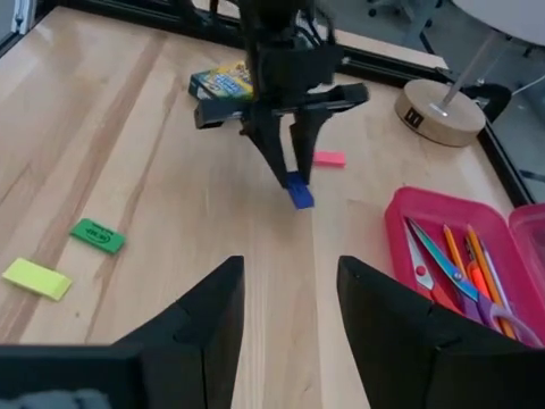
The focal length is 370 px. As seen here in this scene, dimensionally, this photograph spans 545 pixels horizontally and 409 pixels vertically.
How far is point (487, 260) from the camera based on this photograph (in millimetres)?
427

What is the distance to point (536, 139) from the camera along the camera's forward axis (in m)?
2.54

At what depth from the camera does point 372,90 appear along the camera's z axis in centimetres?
64.9

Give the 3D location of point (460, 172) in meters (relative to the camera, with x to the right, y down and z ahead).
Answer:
(0.274, -0.047, 0.551)

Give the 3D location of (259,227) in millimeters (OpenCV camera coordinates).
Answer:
(-14, 25, 388)

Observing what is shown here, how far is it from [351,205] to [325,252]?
0.279 ft

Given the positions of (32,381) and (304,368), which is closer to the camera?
(32,381)

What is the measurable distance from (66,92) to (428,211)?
470 mm

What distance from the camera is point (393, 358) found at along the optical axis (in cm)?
7.3

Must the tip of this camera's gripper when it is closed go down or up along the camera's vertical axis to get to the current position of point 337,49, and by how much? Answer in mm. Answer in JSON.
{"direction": "up", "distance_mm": 154}

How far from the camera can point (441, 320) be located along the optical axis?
6.8cm

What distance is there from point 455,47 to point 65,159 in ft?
12.19

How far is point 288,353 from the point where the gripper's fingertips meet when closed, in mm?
226

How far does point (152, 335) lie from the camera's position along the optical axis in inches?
2.36

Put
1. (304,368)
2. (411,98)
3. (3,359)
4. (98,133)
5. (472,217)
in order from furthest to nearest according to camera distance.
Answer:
(411,98) > (472,217) > (98,133) > (304,368) > (3,359)

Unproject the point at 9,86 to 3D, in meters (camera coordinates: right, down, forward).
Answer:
(-0.321, -0.143, 0.430)

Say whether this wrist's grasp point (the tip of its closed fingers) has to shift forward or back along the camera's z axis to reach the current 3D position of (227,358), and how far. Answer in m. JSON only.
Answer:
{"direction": "back", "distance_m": 0.033}

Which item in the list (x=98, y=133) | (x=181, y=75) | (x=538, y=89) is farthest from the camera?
(x=538, y=89)

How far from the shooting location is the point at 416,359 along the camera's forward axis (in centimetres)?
6.5

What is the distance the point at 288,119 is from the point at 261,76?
149 mm

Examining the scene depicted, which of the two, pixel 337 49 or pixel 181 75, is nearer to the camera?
pixel 337 49

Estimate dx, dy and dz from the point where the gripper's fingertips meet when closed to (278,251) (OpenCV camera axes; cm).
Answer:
(0.1, 2.8, 26.5)

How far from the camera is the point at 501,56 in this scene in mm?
3431

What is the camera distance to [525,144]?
245.0 cm

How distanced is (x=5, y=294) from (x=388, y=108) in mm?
578

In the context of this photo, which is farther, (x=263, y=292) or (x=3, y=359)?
(x=263, y=292)

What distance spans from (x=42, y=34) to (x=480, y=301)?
25.92 inches
